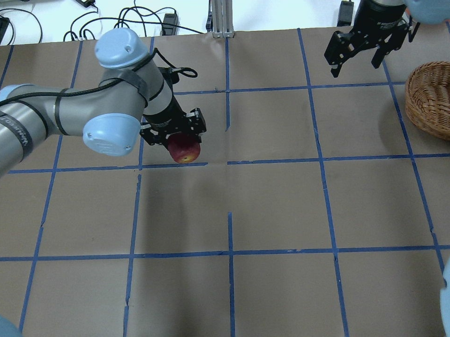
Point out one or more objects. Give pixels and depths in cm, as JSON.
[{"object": "aluminium frame post", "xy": [222, 10], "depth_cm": 97.2}]
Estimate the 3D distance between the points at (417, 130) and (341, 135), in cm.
20.7
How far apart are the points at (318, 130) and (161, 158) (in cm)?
44.5
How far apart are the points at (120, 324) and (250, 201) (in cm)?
41.6
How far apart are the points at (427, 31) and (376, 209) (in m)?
0.649
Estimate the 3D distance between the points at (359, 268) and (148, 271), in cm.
49.5
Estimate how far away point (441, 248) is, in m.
0.767
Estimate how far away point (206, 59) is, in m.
1.037
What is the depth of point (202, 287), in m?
0.758
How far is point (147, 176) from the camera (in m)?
0.880
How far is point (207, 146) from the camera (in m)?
0.907
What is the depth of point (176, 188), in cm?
86.4
